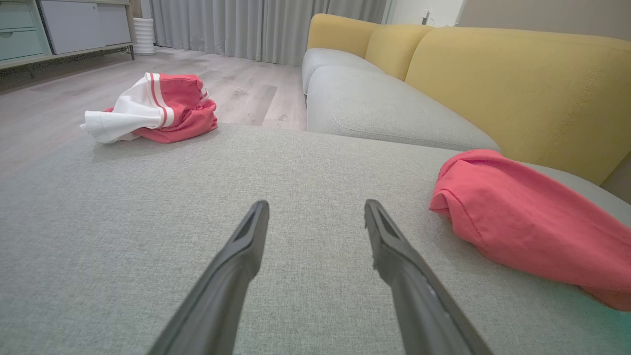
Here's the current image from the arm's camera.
What distance separates the surface at (x=197, y=207) from the camera, in cm?
=> Looks like 23.9 centimeters.
Need depth of the surface at (x=192, y=38) from the camera. (Unit: cm)
=> Estimated at 318.7 centimeters.
Hey, which is nearer the camera, the surface at (x=493, y=183) or the surface at (x=141, y=17)?
=> Going with the surface at (x=493, y=183).
Do you think the surface at (x=493, y=279) or the surface at (x=450, y=72) is closer to the camera?
=> The surface at (x=493, y=279) is closest.
How far into the scene is the surface at (x=287, y=24), counting from the camera, in cm?
=> 315.7 centimeters, roughly.
How far apart are the surface at (x=197, y=207) and the surface at (x=192, y=38) in real space, point to point, in cm?
=> roughly 391.3 centimeters
I'd like to know the distance between the surface at (x=493, y=183) and the surface at (x=287, y=24). (Unit: cm)
=> Just about 369.1 centimeters.
